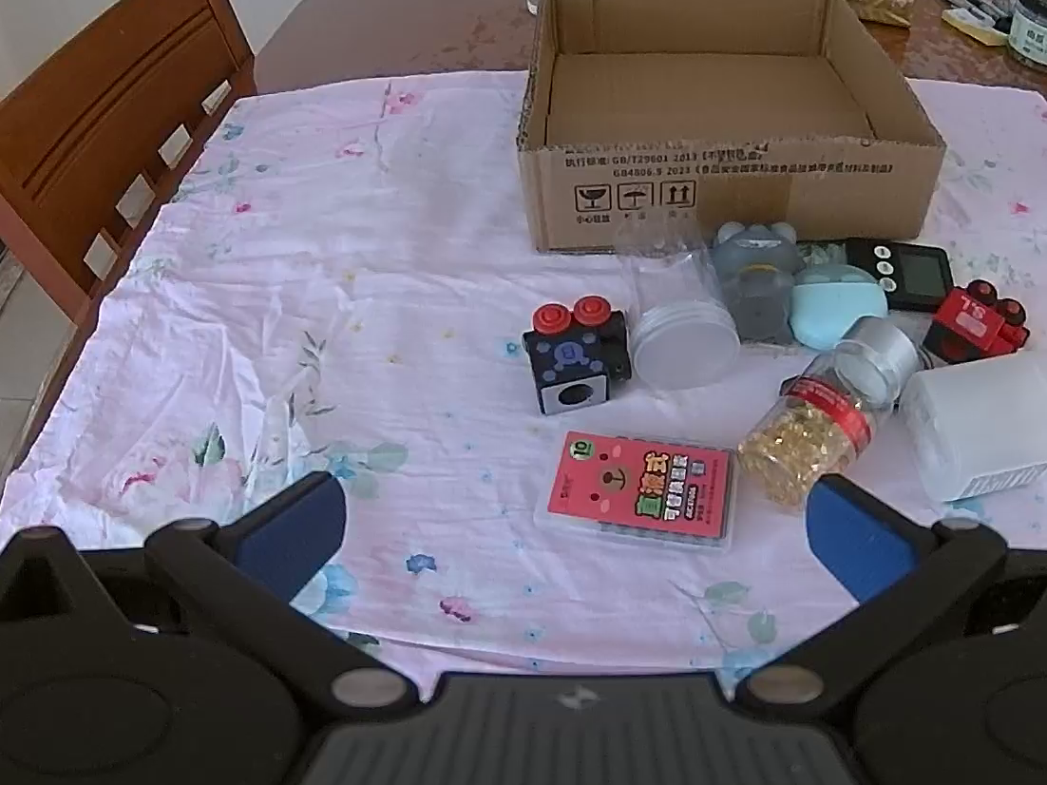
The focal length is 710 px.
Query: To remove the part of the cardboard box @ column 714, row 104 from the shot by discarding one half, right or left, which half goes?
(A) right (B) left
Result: (A) right
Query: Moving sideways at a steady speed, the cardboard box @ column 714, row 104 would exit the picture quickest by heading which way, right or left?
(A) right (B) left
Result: (A) right
